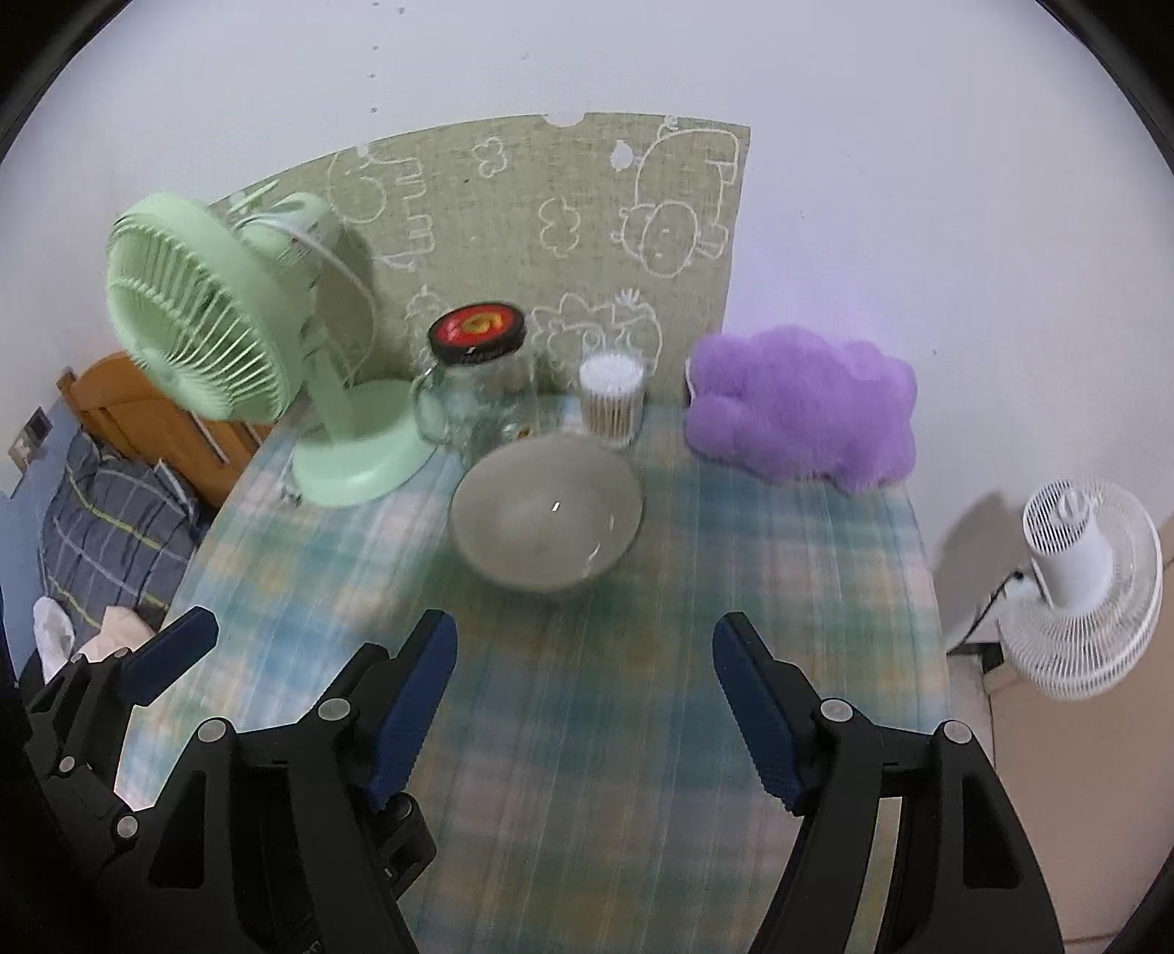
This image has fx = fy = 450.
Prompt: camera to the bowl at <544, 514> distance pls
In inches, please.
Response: 12.9 inches

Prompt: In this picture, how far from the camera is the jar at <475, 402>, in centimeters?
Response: 31.1 centimeters

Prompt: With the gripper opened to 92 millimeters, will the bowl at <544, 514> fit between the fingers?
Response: no

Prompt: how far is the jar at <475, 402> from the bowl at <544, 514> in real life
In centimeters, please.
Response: 9.5 centimeters

